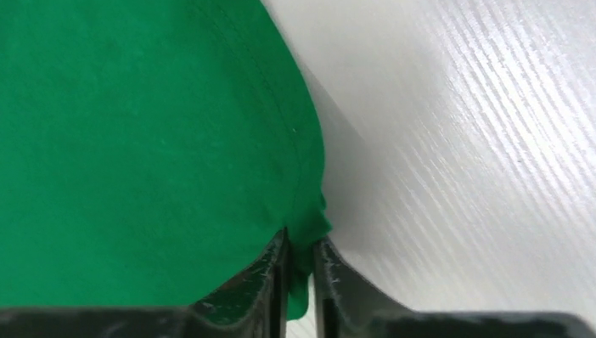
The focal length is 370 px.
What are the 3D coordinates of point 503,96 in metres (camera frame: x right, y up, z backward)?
(0.068, 0.024, -0.119)

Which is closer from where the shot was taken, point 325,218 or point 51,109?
point 325,218

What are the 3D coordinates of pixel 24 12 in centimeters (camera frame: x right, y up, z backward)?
(-11.8, 6.7, -16.4)

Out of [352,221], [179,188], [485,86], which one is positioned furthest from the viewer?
[179,188]

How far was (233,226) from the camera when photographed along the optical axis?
16.3 centimetres

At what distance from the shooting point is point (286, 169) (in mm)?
148

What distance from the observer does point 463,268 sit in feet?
0.445

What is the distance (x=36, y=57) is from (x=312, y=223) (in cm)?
14.3

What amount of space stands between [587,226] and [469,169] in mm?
44

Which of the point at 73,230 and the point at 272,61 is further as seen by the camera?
the point at 73,230

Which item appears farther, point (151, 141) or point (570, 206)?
point (151, 141)

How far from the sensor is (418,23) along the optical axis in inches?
4.80

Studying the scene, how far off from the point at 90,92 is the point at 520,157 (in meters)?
0.175

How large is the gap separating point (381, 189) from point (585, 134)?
6.8 centimetres

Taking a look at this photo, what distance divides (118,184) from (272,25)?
0.339 ft

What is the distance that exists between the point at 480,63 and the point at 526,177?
42 mm

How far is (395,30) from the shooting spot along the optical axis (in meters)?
0.125

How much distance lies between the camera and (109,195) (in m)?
0.177

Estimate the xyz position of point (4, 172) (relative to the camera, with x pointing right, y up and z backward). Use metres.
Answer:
(-0.151, -0.002, -0.193)

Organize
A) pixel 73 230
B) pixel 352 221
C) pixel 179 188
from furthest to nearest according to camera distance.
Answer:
1. pixel 73 230
2. pixel 179 188
3. pixel 352 221

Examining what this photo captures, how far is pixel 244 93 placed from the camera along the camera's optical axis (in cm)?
14.5

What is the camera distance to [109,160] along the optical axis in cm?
17.2

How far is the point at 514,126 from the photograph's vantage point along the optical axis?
0.393 ft
